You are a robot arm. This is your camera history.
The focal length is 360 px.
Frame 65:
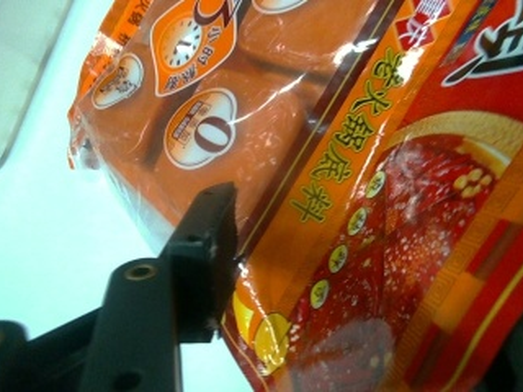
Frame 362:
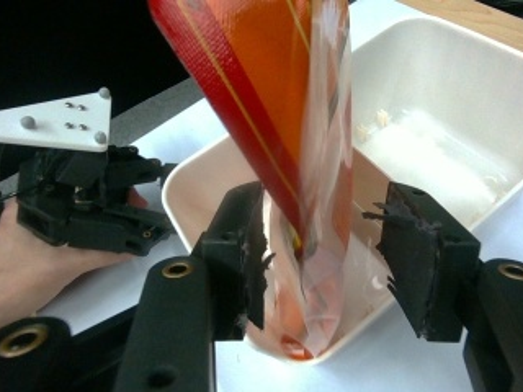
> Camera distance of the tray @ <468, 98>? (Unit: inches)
10.2
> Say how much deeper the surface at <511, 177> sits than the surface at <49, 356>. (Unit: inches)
8.0
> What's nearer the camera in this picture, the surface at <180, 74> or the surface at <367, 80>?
surface at <367, 80>
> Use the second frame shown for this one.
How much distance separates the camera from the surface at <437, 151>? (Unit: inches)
11.6
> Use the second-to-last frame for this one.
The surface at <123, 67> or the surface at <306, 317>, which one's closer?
surface at <306, 317>
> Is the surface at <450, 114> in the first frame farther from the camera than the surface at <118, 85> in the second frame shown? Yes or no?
No.
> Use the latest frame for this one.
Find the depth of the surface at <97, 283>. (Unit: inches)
12.4
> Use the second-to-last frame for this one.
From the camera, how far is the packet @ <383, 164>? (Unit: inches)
4.1
